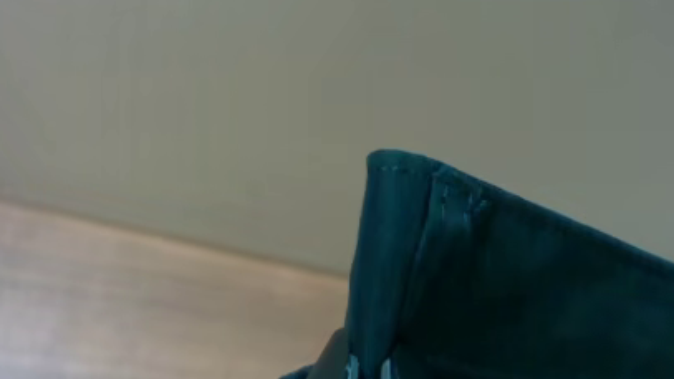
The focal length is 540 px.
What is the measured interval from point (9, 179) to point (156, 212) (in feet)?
0.555

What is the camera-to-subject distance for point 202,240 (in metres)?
0.706

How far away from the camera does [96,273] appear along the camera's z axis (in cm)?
64.4

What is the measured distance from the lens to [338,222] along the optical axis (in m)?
0.669

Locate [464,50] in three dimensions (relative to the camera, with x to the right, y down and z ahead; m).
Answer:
(0.122, -0.133, 0.501)

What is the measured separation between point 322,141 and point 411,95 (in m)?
0.112

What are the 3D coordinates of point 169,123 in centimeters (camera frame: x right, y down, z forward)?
(-17.7, -7.1, 58.2)

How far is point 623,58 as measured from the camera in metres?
0.494

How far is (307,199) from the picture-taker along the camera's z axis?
645 millimetres

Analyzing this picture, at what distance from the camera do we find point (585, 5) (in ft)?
1.512

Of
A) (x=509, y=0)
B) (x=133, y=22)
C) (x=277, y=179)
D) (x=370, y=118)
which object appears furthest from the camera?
(x=277, y=179)

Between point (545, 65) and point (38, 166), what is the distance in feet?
1.857

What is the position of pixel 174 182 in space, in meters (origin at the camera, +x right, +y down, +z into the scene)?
(-0.188, -0.008, 0.642)

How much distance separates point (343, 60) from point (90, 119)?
0.925 ft

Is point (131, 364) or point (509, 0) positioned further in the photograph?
point (131, 364)

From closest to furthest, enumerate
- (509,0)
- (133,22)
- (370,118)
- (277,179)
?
(509,0), (133,22), (370,118), (277,179)

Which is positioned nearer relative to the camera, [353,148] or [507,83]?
[507,83]

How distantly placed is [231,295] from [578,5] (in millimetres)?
499

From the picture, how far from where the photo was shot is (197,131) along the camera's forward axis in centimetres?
58.8

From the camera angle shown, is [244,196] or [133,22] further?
[244,196]

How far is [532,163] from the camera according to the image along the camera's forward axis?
587 millimetres

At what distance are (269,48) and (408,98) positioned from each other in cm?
14.6

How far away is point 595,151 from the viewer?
571 millimetres
